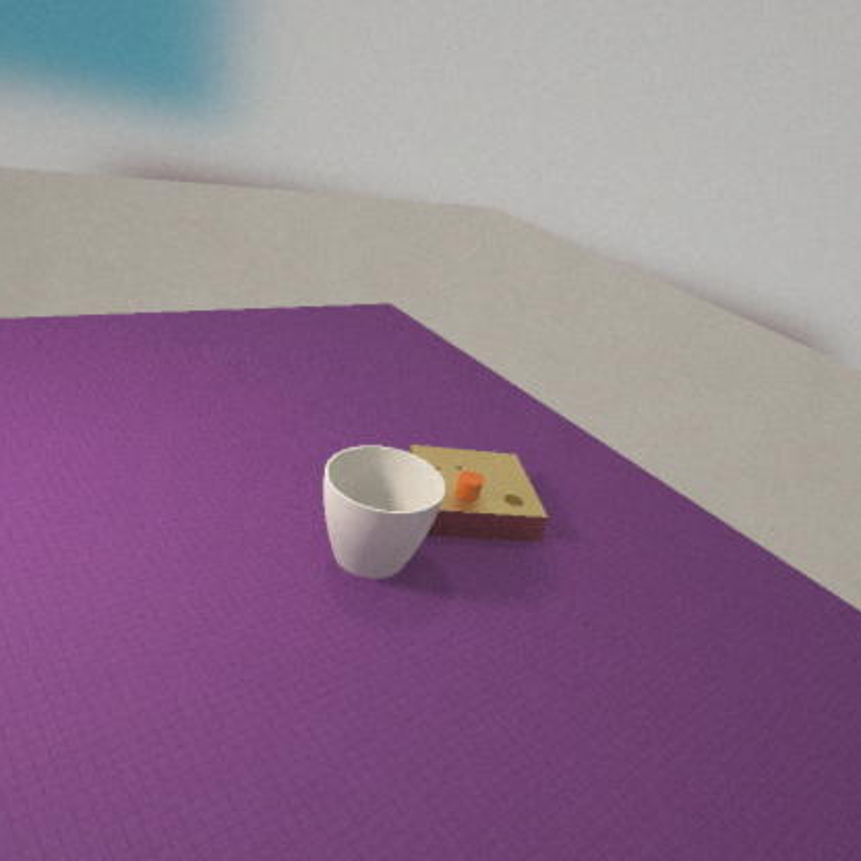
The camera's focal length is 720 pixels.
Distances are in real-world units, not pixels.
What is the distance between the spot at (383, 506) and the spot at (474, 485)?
81 mm
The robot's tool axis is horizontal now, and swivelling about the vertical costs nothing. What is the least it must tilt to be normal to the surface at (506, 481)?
90°
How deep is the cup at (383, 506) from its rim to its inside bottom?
66 mm
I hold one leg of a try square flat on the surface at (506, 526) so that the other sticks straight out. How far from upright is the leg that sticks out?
90°
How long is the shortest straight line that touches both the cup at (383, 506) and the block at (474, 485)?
18 mm
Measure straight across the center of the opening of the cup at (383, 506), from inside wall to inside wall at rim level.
88 mm
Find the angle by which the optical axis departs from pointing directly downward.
63°
